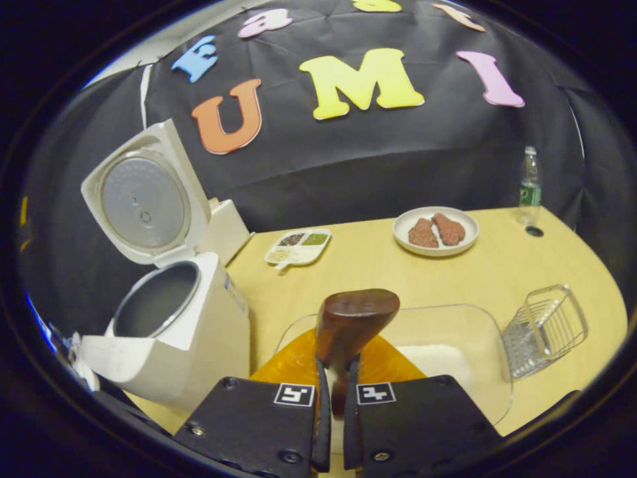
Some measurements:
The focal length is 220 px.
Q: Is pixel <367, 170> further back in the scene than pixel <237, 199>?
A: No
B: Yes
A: A
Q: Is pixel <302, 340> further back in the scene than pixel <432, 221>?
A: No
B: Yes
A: A
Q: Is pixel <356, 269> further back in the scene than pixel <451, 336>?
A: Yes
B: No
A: A
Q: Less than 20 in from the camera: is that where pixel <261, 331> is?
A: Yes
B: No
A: A
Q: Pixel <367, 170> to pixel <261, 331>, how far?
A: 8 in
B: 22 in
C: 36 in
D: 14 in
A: B
